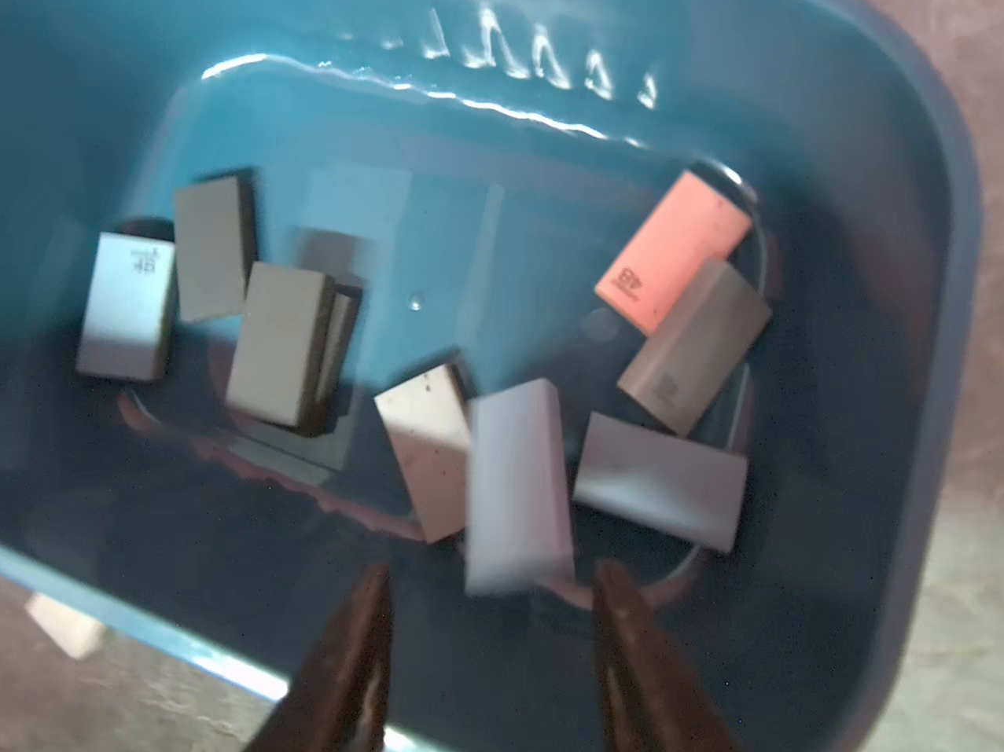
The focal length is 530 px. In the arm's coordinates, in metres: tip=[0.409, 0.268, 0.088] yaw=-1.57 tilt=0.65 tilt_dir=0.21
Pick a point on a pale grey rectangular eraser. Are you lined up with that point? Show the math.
Pale grey rectangular eraser: at (285, 320)
Going straight down, the gripper lands at: (527, 523)
Gap right in the picture ≈ -0.073 m
Gap up in the picture ≈ 0.055 m
Picture right, in the arm's axes = (cos(yaw), sin(yaw)) = (cos(-1.57), sin(-1.57)) = (0.001, -1.000)
Picture up, in the arm's axes = (-sin(yaw), cos(yaw)) = (1.000, 0.001)
Move = gap right × picture right + gap up × picture up = -0.073 × (0.001, -1.000) + 0.055 × (1.000, 0.001) = (0.055, 0.073) m
Target = tip + move = (0.409, 0.268) + (0.055, 0.073) = (0.464, 0.341) m
Length of the move = √(0.055² + 0.073²) = 0.091 m
Lined up (within 0.02 m)? 0.091 ≥ 0.02, so no
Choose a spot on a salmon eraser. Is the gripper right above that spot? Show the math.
Salmon eraser: at (693, 229)
Going straight down, the gripper lands at: (527, 523)
Gap right in the picture ≈ 0.051 m
Gap up in the picture ≈ 0.080 m
Picture right, in the arm's axes = (cos(yaw), sin(yaw)) = (cos(-1.57), sin(-1.57)) = (0.001, -1.000)
Picture up, in the arm's axes = (-sin(yaw), cos(yaw)) = (1.000, 0.001)
Move = gap right × picture right + gap up × picture up = 0.051 × (0.001, -1.000) + 0.080 × (1.000, 0.001) = (0.080, -0.051) m
Target = tip + move = (0.409, 0.268) + (0.080, -0.051) = (0.489, 0.217) m
Length of the move = √(0.080² + (-0.051)²) = 0.095 m
Lined up (within 0.02 m)? 0.095 ≥ 0.02, so no
